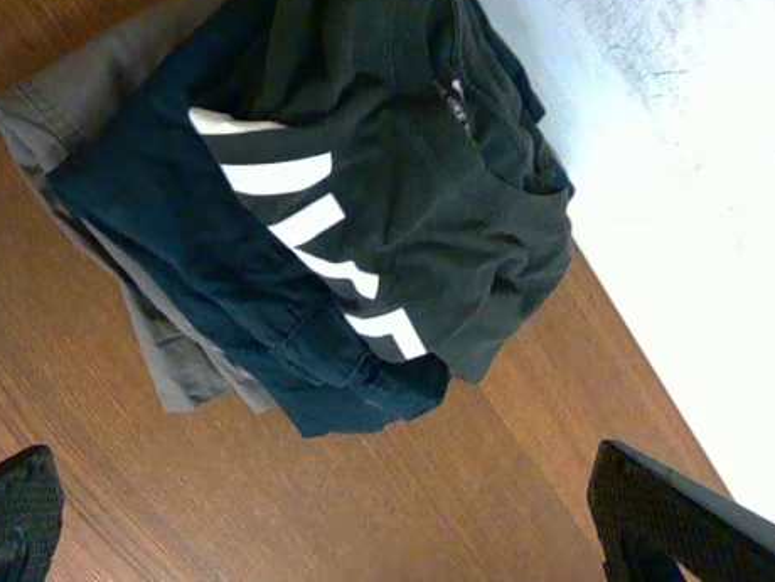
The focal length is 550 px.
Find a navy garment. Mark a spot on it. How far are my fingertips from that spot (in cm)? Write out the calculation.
Where the fingertips would meet: at (325, 473), depth ≈ 9.5 cm
Navy garment: at (138, 183), depth ≈ 28.0 cm
Ahead = object depth - fingertip depth = 28.0 - 9.5 = 18.5 cm
Right of the fingertips ≈ -9.7 cm
Down from the fingertips ≈ -8.3 cm
Distance = √(ahead² + right² + down²) = √(18.5² + (-9.7)² + (-8.3)²) = 22.5 cm
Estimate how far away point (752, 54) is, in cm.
28.0
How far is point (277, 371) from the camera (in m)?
0.310
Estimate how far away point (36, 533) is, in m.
0.087
